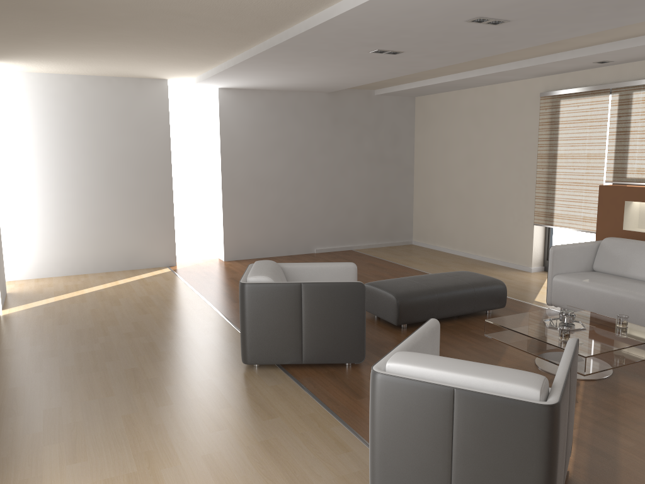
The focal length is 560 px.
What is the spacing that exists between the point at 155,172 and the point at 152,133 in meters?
0.53

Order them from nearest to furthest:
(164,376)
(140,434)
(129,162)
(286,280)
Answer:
(140,434)
(164,376)
(286,280)
(129,162)

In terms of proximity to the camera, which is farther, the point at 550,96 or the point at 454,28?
the point at 550,96

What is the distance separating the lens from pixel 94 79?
7228mm

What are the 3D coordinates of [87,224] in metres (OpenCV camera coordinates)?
(-3.13, -0.24, 7.42)

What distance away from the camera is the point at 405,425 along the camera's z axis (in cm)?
230

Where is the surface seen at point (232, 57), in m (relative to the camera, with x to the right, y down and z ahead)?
(-0.97, -1.97, 5.97)

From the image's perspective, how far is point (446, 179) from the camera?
29.1 ft

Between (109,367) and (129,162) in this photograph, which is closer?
(109,367)

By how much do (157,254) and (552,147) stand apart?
5.45 meters

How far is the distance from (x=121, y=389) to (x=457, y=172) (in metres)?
6.27

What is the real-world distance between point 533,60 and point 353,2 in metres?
3.28

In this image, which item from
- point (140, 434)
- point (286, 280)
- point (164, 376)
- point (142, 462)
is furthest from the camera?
point (286, 280)

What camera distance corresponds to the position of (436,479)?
227cm

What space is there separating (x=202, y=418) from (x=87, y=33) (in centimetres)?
339

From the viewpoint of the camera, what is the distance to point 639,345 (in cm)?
372

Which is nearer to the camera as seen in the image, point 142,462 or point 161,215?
point 142,462

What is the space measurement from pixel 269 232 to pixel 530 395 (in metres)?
6.73

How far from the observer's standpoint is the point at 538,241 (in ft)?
24.3

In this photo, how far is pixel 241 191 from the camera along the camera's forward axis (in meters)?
8.30

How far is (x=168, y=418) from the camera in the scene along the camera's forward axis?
3.36 metres

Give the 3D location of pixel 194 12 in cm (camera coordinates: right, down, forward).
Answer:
(-93, -168, 409)

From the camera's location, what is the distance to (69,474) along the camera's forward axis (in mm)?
2771
